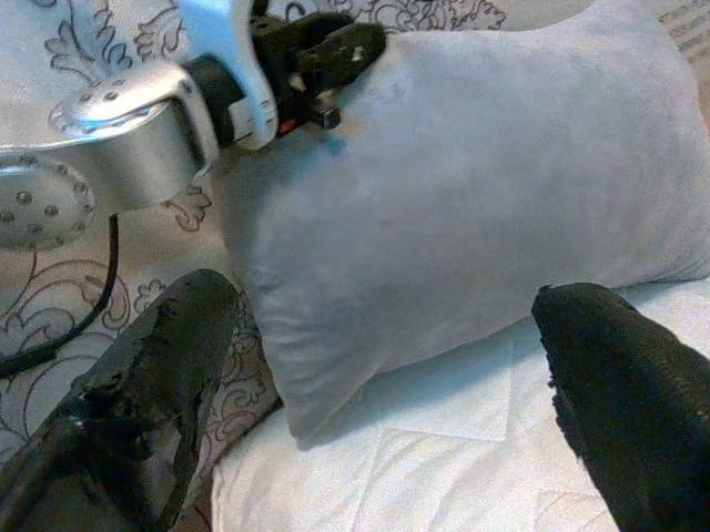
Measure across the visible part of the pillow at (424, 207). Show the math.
Real size ≈ 34.9 cm
Endpoints: (245, 284), (695, 92)
Size in pixels = √((695 − 245)² + (284 − 92)²) = 489 px
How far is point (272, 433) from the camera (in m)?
0.36
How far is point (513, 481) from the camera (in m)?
0.27
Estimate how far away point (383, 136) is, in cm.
27.1
